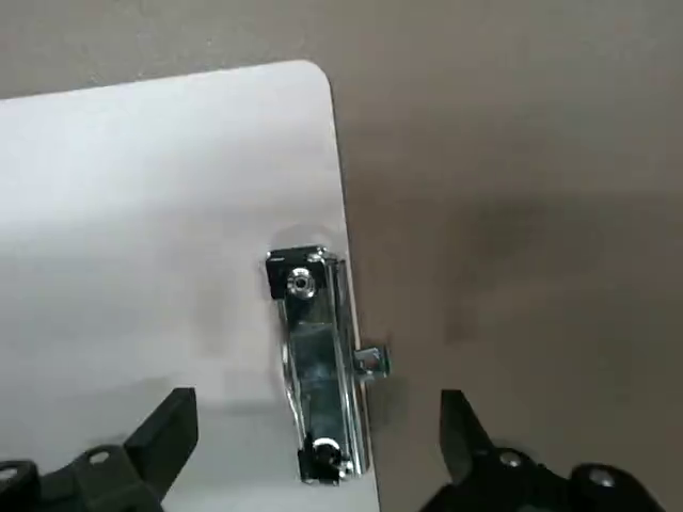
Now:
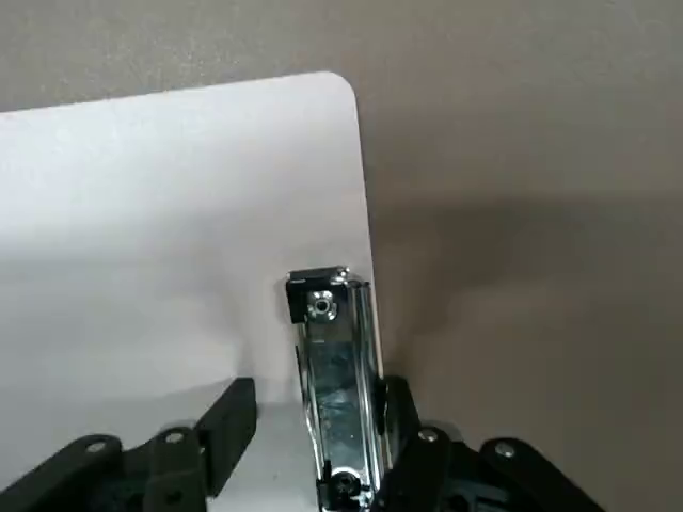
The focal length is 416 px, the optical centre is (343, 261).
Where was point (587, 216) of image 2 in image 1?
[589, 188]
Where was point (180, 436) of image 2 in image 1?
on the gripper
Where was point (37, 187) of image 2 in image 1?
[74, 162]
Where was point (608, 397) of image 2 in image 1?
[608, 361]
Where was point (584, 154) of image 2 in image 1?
[586, 129]
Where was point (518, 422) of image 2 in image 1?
[523, 385]
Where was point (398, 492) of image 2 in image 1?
on the gripper
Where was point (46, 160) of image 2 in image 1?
[82, 136]
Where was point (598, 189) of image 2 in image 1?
[599, 162]
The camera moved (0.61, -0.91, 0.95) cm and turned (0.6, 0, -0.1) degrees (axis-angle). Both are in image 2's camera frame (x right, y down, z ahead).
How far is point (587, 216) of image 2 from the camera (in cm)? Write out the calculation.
Match in image 1: (589, 188)
Lens distortion: small
Corrected for the turn = (589, 188) rotated by (-0.6, 0, 0.1) degrees = (589, 193)
Disparity in y = 193 − 216 = -23 px
Pixels from centre = 193 − 261 = -68 px
Depth = (focal length × move down − pixels from centre × move ahead) / disparity = (416 × (-0.91) − (-68) × 0.95) / (-23) = (-378.56 − (-64.6)) / (-23) = -313.96 / (-23) = 13.7 cm
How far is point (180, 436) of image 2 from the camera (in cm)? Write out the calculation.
Match in image 1: it moves with the camera, so can't triangulate
Depth ≈ 10.4 cm
